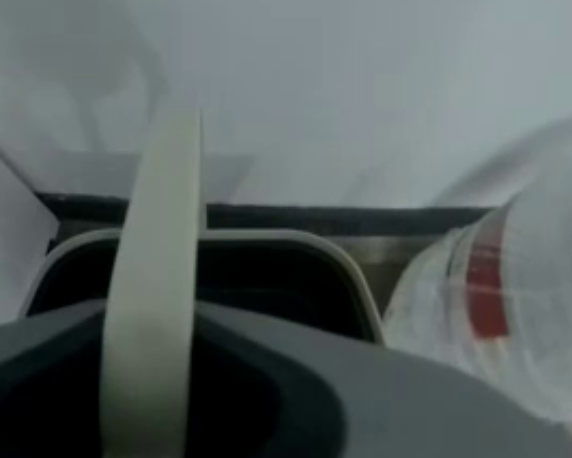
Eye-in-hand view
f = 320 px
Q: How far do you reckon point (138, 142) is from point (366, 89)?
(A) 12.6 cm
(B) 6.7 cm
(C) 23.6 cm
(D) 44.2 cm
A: (C) 23.6 cm
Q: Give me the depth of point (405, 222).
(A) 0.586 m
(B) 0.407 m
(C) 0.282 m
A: (A) 0.586 m
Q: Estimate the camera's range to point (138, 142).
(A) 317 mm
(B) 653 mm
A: (A) 317 mm
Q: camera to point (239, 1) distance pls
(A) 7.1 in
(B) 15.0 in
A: (A) 7.1 in
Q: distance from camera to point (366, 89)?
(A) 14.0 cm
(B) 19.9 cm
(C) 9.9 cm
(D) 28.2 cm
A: (D) 28.2 cm
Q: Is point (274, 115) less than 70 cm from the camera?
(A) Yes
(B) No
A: (A) Yes
